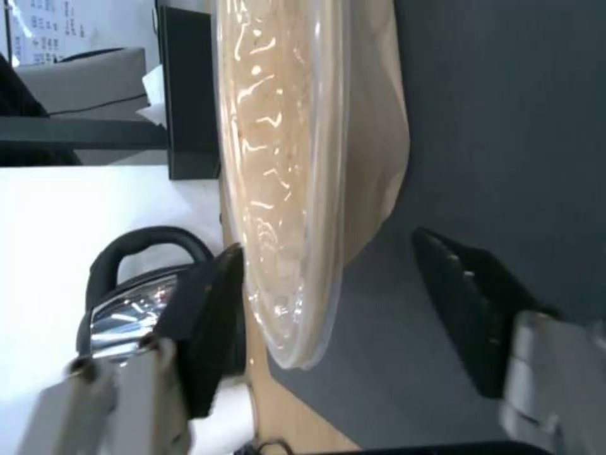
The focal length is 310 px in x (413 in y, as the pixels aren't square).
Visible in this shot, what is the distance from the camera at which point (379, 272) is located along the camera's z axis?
0.575 ft

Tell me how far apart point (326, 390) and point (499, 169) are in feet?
0.602

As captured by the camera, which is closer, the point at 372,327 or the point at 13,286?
the point at 372,327

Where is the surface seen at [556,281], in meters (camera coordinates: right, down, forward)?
(0.080, 0.012, 0.095)

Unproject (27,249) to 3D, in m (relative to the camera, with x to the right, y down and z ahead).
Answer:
(-0.447, 0.024, 0.490)

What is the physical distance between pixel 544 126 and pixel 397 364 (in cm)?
11.1

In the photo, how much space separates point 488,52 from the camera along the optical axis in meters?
0.108

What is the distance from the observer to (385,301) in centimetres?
17.2

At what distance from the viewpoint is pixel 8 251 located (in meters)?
0.480

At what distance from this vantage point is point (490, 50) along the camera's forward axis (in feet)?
0.354

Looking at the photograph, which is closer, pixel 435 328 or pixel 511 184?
pixel 511 184

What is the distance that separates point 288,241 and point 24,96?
0.868 m

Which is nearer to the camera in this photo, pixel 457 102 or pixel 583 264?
pixel 583 264

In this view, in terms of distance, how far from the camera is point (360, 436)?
0.674ft

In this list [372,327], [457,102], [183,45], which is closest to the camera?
[457,102]

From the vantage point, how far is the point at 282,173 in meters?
0.173

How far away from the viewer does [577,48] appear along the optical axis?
0.086 metres

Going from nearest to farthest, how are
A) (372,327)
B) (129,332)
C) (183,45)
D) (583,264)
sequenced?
(583,264), (372,327), (129,332), (183,45)

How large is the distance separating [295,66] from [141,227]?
490 millimetres

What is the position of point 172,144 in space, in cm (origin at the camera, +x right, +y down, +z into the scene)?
(-20.5, -10.1, 47.9)

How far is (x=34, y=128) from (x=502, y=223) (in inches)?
31.82

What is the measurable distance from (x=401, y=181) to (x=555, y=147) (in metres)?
0.065

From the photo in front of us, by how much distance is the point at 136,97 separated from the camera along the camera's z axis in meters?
1.508
